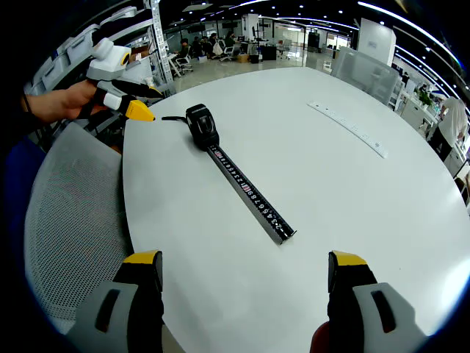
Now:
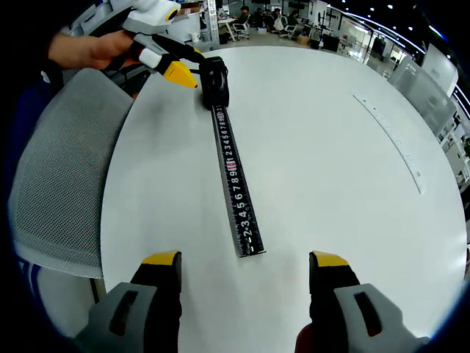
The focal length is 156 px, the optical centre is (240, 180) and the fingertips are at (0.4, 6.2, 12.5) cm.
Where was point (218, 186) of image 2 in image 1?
[241, 205]
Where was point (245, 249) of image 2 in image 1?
[283, 237]
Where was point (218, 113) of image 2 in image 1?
[215, 152]
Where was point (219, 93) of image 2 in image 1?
[210, 135]
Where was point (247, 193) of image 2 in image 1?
[266, 201]
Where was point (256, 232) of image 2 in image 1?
[284, 223]
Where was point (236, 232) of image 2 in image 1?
[271, 228]
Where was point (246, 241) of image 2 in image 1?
[280, 231]
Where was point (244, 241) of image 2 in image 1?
[279, 232]
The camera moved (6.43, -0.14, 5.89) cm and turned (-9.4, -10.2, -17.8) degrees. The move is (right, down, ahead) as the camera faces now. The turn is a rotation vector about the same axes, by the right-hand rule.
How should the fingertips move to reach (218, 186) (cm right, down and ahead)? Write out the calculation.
In image 1: (241, 205)
Lens distortion: small
Without the rotation = (241, 205) rotated by (9.4, 10.2, 17.8) degrees = (265, 183)
Parallax in x = 265 - 218 = 47 px
Pixels from centre = 265 - 240 = 25 px
Depth = (focal length × move right - pixels from centre × move ahead) / parallax = (156 × 6.43 - 25 × 5.89) / 47 = (1003.08 - 147.25) / 47 = 855.83 / 47 = 18.2 cm
Right of the camera = (x - centre x) × depth / focal length = (218 - 240) × 18.2 / 156 = -2.6 cm
Down from the camera = (y - centre y) × depth / focal length = (186 - 180) × 18.2 / 156 = 0.7 cm
From the fingertips = (right, down, depth) - fingertips = (-2.6, 0.7, 18.2) - (0.4, 6.2, 12.5) = (-3.0, -5.5, 5.7) cm
Between the fingers? no
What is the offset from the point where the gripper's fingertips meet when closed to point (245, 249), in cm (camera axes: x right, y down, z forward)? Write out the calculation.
In image 1: (283, 237)
Lens distortion: small
Without the rotation = (283, 237) rotated by (9.4, 10.2, 17.8) degrees = (295, 227)
Parallax in x = 295 - 245 = 50 px
Pixels from centre = 295 - 240 = 55 px
Depth = (focal length × move right - pixels from centre × move ahead) / parallax = (156 × 6.43 - 55 × 5.89) / 50 = (1003.08 - 323.95) / 50 = 679.13 / 50 = 13.6 cm
Right of the camera ≈ 0.5 cm
Down from the camera ≈ 6.4 cm
From the fingertips = (right, down, depth) - fingertips = (0.5, 6.4, 13.6) - (0.4, 6.2, 12.5) = (0.1, 0.2, 1.1) cm
Between the fingers? maybe
